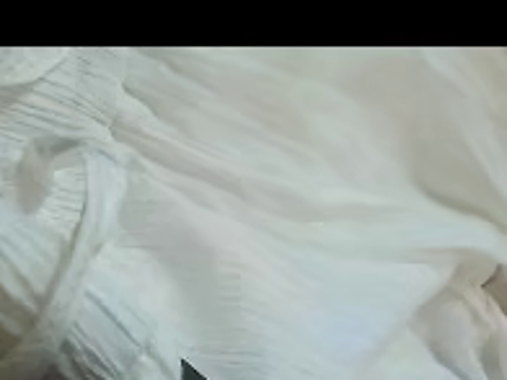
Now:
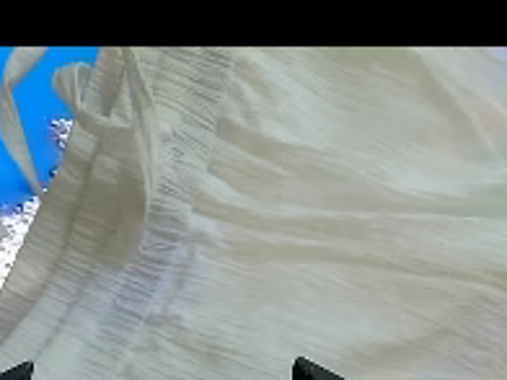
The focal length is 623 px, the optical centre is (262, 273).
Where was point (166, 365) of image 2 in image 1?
out of view
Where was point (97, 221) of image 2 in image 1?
out of view
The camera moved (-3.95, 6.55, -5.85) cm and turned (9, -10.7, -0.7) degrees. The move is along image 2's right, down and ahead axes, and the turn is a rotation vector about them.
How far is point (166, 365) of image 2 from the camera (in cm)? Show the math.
Same point in image 1: out of view, so can't triangulate
Depth ≈ 31.4 cm
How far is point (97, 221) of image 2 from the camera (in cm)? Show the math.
Same point in image 1: out of view, so can't triangulate
Depth ≈ 30.4 cm
